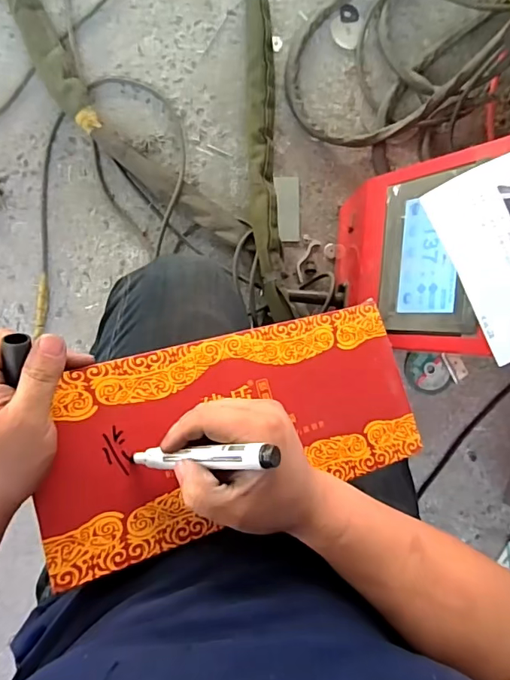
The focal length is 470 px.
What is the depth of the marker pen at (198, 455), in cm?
31.9
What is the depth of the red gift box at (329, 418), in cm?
39.3
